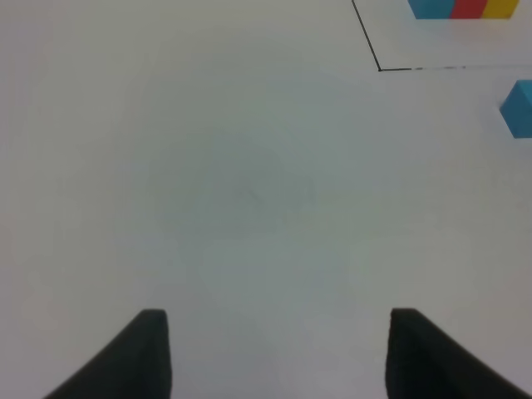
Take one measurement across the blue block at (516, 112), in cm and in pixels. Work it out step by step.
Real span: about 5.2 cm
Endpoints: (516, 84), (516, 137)
Span in the image = 137 - 84 = 53 px
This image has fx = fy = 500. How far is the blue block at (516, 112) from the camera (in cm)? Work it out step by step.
Distance from the camera = focal length * real span / span in the image = 500 * 5.2 / 53 = 49.1 cm
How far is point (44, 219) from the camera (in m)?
0.406
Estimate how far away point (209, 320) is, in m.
0.368
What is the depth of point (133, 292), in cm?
37.7
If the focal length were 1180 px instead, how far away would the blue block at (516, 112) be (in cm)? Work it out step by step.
Distance from the camera = focal length * real span / span in the image = 1180 * 5.2 / 53 = 115.8 cm
